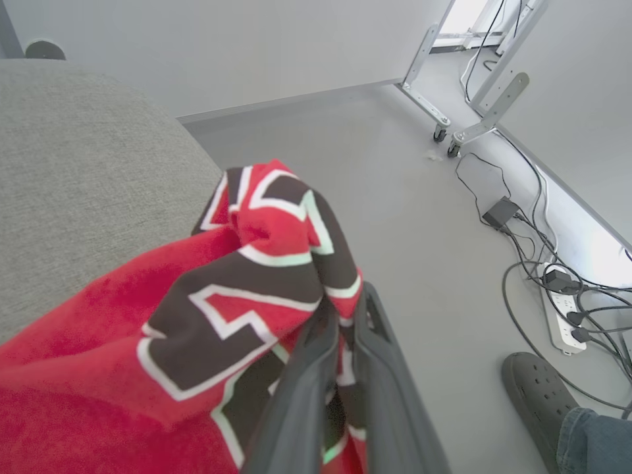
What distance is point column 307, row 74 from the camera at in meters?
Around 0.685 m
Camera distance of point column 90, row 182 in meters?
Around 0.238 m
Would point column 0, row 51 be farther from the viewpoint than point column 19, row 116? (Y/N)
Y
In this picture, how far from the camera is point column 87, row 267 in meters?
Around 0.199 m
